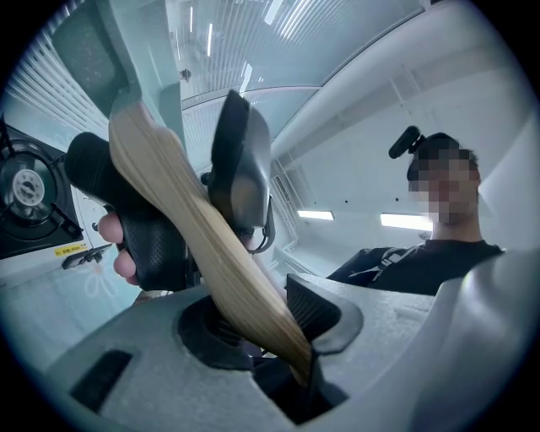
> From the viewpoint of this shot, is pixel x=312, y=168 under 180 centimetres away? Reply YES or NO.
NO
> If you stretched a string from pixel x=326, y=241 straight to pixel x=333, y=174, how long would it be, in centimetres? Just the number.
225.0
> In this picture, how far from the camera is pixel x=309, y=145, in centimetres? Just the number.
255.3
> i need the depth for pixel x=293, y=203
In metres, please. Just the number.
3.893
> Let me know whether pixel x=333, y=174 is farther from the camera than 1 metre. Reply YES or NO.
YES
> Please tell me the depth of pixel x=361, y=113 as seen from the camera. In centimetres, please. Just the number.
136.7
